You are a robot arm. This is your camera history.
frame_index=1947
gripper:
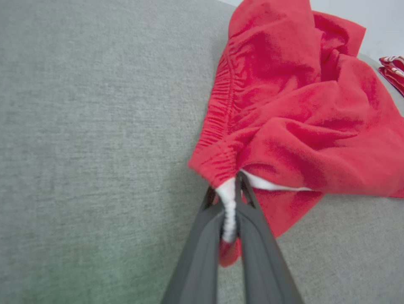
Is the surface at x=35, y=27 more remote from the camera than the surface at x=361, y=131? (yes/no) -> no
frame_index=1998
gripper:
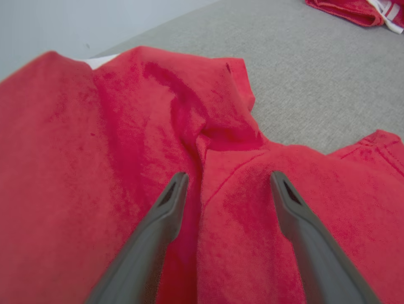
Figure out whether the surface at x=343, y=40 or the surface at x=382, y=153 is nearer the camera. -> surface at x=382, y=153
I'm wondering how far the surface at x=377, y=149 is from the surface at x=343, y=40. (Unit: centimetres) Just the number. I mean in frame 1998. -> 18.9
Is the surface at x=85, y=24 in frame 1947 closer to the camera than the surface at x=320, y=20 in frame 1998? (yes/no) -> yes
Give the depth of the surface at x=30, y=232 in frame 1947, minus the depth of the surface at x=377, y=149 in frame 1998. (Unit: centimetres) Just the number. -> -5.6
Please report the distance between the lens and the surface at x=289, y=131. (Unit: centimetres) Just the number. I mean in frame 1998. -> 16.1
